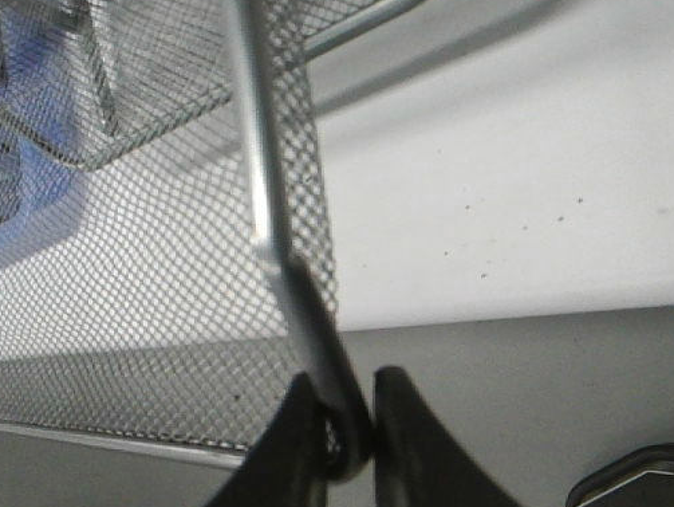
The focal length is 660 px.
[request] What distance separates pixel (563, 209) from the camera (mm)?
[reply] 197 millimetres from the camera.
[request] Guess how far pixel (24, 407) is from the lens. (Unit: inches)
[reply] It's roughly 8.4 inches from the lens.
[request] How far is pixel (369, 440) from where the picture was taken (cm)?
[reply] I'd say 10.2 centimetres.
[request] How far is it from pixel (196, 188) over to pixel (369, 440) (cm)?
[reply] I get 14.2 centimetres.
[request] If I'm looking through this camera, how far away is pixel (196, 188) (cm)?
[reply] Looks like 22.3 centimetres.
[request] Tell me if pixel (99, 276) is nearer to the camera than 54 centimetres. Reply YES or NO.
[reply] YES
